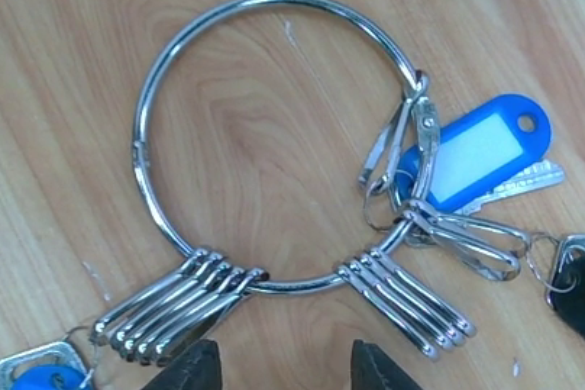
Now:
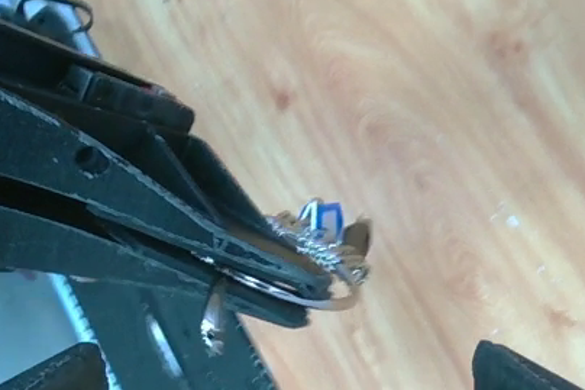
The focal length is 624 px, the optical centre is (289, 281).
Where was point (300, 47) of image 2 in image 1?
out of view
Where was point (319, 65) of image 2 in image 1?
out of view
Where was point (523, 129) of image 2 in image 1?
[488, 30]
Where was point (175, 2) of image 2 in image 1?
out of view
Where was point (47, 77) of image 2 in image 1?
moved
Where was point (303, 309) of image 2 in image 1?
moved
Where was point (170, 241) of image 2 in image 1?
moved
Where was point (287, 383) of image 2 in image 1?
out of view
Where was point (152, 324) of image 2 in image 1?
out of view
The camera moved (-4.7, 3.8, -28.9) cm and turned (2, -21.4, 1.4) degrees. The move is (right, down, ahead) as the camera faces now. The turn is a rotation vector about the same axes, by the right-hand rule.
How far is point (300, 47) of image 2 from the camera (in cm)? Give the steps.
Match in image 1: out of view, so can't triangulate
Estimated depth: about 48.7 cm
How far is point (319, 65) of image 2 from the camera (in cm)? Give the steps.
Match in image 1: out of view, so can't triangulate
Estimated depth: about 48.2 cm
